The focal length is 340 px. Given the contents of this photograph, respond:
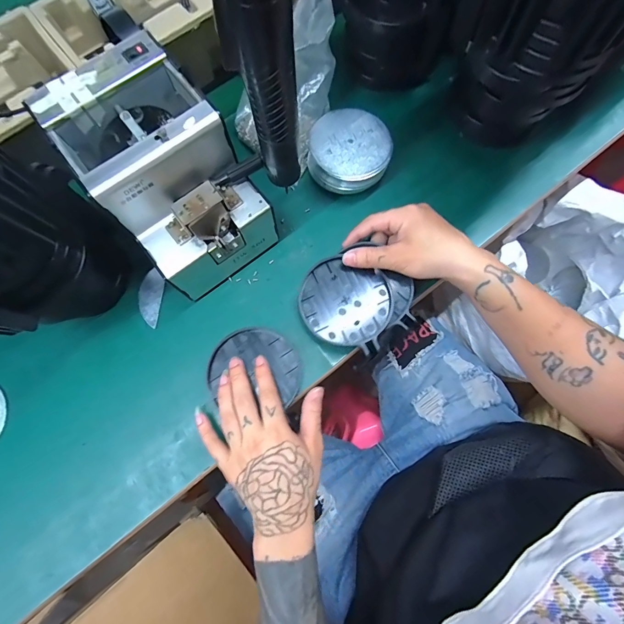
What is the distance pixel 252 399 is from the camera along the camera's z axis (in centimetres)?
34.8

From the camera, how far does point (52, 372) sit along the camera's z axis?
0.387m

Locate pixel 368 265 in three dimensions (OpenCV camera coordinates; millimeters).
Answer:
(61, -50, 364)

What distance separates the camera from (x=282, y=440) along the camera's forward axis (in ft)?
1.065

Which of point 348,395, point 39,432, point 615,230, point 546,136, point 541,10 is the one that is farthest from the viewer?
point 348,395

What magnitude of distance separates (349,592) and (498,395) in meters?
0.331

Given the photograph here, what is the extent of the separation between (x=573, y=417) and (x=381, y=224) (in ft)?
0.903

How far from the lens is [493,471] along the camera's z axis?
0.383 metres

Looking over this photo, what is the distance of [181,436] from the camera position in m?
0.364

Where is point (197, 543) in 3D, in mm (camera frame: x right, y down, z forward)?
(-135, 274, 402)

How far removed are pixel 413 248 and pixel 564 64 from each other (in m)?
0.189

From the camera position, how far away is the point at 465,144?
0.435 metres

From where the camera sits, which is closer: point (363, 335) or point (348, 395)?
point (363, 335)

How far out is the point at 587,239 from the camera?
626 millimetres

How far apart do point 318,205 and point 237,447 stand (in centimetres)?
29.5

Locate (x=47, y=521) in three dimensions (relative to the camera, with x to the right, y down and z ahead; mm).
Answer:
(-273, 216, 351)

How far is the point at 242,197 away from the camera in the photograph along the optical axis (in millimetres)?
338

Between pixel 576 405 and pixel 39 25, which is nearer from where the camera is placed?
pixel 576 405

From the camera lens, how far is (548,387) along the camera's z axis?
0.344m

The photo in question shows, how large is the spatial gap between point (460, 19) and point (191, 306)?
0.393 metres

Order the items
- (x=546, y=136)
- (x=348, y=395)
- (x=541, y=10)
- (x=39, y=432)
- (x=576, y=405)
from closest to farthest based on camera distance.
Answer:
(x=541, y=10)
(x=576, y=405)
(x=39, y=432)
(x=546, y=136)
(x=348, y=395)

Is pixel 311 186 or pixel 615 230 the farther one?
pixel 615 230

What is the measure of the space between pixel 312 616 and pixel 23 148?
0.493 metres
